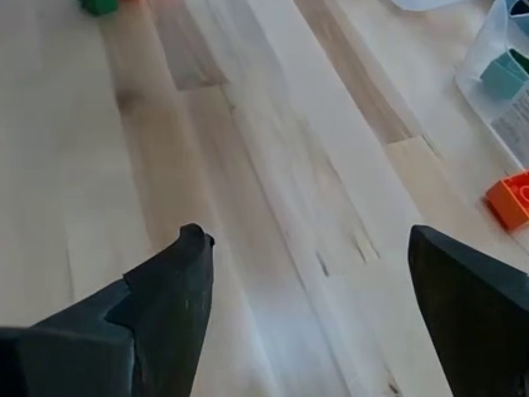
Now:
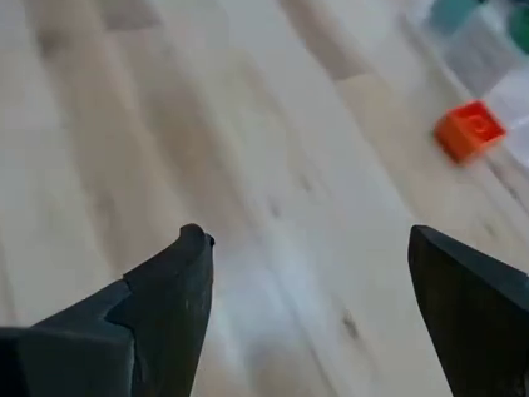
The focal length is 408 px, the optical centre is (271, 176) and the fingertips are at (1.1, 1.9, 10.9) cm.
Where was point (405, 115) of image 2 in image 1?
[454, 181]
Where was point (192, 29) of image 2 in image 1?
[254, 88]
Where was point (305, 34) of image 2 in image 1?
[357, 97]
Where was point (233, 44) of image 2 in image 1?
[291, 103]
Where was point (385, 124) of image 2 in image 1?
[434, 189]
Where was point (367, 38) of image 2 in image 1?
[418, 103]
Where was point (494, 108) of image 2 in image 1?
out of view
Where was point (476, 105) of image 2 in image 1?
out of view
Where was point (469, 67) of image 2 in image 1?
[520, 136]
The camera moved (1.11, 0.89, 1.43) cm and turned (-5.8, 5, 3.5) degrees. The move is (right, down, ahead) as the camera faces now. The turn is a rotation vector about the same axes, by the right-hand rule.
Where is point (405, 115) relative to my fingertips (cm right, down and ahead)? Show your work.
In image 1: (454, 181)
Lens distortion: small
Without the rotation = (454, 181) rotated by (5.8, -5, -3.5) degrees = (412, 130)
Shift in y = 130 - 115 = 15 px
Pixels from centre = 130 - 176 = -46 px
Depth = (focal length * move down - pixels from centre * move ahead) / shift = (408 * 0.89 - (-46) * 1.43) / 15 = (363.12 - (-65.78)) / 15 = 428.9 / 15 = 28.6 cm
Right of the camera = (x - centre x) * depth / focal length = (405 - 271) * 28.6 / 408 = 9.4 cm
Down from the camera = (y - centre y) * depth / focal length = (115 - 176) * 28.6 / 408 = -4.3 cm
Offset = (right, down, depth) - fingertips = (9.4, -4.3, 28.6) - (1.1, 1.9, 10.9) = (8.3, -6.2, 17.7) cm
Would closing now pinch that exact spot? no
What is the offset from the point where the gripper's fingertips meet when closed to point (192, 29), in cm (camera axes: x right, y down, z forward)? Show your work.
In image 1: (254, 88)
Lens distortion: small
Without the rotation = (254, 88) rotated by (5.8, -5, -3.5) degrees = (210, 45)
Shift in x = 210 - 192 = 18 px
Pixels from centre = 210 - 271 = -61 px
Depth = (focal length * move right - pixels from centre * move ahead) / shift = (408 * 1.11 - (-61) * 1.43) / 18 = (452.88 - (-87.23)) / 18 = 540.11 / 18 = 30.0 cm
Right of the camera = (x - centre x) * depth / focal length = (192 - 271) * 30.0 / 408 = -5.8 cm
Down from the camera = (y - centre y) * depth / focal length = (29 - 176) * 30.0 / 408 = -10.8 cm
Offset = (right, down, depth) - fingertips = (-5.8, -10.8, 30.0) - (1.1, 1.9, 10.9) = (-6.9, -12.7, 19.1) cm
Would closing now pinch that exact spot? no
